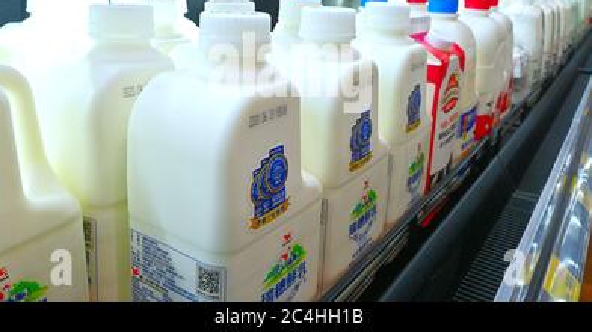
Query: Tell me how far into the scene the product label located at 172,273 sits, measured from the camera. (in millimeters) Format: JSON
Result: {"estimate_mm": 475}
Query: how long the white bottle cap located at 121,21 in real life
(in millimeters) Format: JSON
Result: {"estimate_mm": 42}
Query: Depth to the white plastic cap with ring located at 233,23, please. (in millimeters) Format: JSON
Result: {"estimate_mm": 457}
